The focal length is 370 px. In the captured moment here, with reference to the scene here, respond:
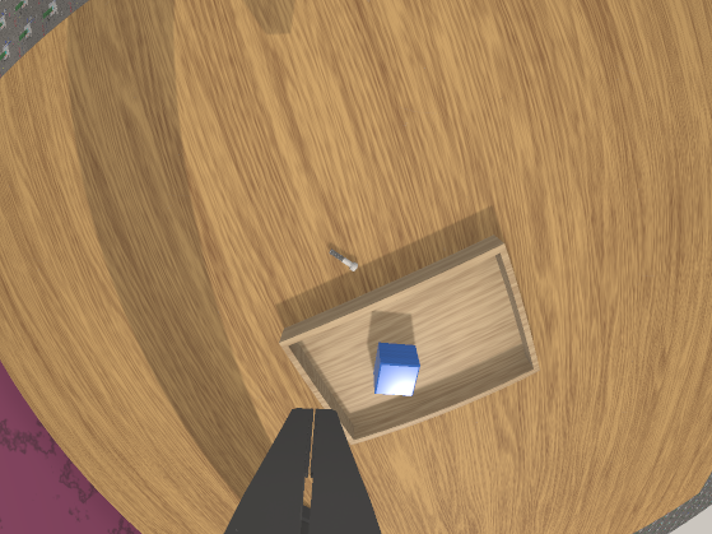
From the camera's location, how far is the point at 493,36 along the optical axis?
0.667 ft

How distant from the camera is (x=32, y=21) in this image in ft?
2.63

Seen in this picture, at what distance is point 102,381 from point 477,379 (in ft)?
1.22

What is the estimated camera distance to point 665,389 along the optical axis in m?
0.32

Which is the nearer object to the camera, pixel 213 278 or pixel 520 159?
pixel 520 159

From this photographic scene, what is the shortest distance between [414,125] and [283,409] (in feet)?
0.85

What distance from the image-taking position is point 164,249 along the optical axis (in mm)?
258

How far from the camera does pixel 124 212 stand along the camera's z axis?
0.812 feet

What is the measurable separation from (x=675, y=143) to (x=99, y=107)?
0.48 metres

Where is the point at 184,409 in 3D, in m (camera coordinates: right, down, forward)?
(-0.168, 0.143, 0.317)

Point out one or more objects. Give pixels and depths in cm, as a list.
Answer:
- cube (395, 368): 25.5 cm
- tray (443, 329): 27.7 cm
- bolt (344, 260): 25.6 cm

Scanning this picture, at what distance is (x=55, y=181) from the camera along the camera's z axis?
0.24 meters

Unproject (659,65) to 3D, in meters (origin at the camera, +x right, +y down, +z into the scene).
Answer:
(0.256, -0.163, 0.200)

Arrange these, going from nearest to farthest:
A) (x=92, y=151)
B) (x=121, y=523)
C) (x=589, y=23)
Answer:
(x=589, y=23), (x=92, y=151), (x=121, y=523)

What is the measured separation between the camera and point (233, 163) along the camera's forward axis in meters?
0.24

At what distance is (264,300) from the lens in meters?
0.27

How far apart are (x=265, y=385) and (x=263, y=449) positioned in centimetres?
8.9

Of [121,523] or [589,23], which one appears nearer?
[589,23]
